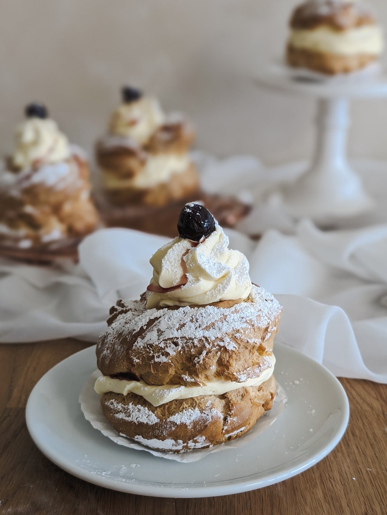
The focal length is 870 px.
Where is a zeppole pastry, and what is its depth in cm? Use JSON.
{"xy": [191, 345], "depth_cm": 43.0}
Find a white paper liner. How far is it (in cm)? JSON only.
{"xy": [184, 455], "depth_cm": 42.6}
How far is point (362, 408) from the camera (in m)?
0.49
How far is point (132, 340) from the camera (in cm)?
44.1
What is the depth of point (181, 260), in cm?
45.0
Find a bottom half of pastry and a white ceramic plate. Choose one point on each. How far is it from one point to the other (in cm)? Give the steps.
Bottom half of pastry: pixel (188, 416), depth ≈ 42.5 cm
White ceramic plate: pixel (205, 475), depth ≈ 41.0 cm
Gap across the image ≈ 2.6 cm
Depth gap = 42.5 − 41.0 = 1.5 cm
Total distance = √(gap across the image² + depth gap²) = √(2.6² + 1.5²) = 3.0 cm
